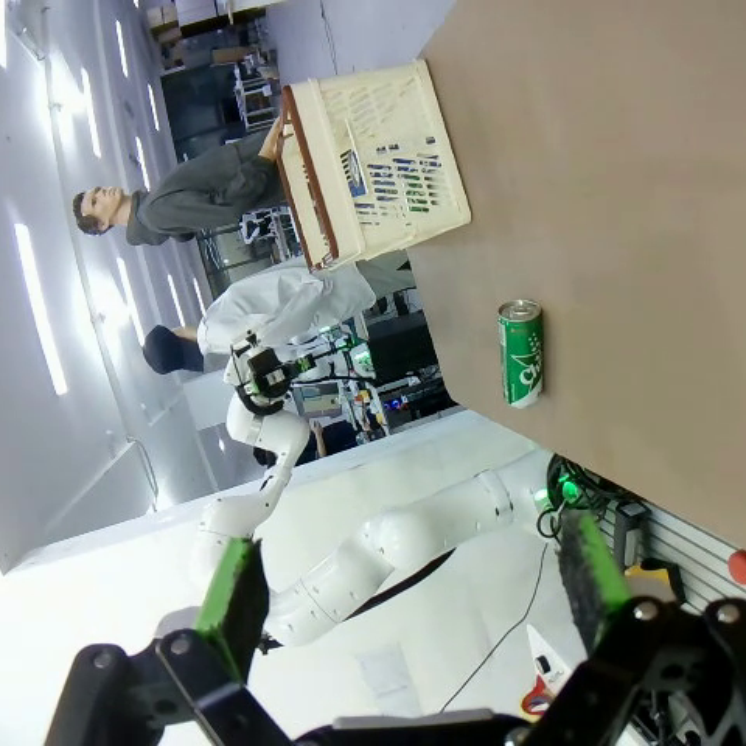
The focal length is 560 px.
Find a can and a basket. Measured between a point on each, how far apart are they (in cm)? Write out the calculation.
Can: pixel (521, 325), depth: about 64.8 cm
Basket: pixel (366, 159), depth: about 70.7 cm
Difference across the image: about 30.2 cm
Depth difference = 70.7 - 64.8 = 5.9 cm
Straight-line distance = sqrt(difference across the image^2 + depth difference^2) = sqrt(30.2^2 + 5.9^2) = 30.8 cm
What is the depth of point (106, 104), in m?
4.547
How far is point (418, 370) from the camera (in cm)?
359.9
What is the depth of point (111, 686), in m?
0.081
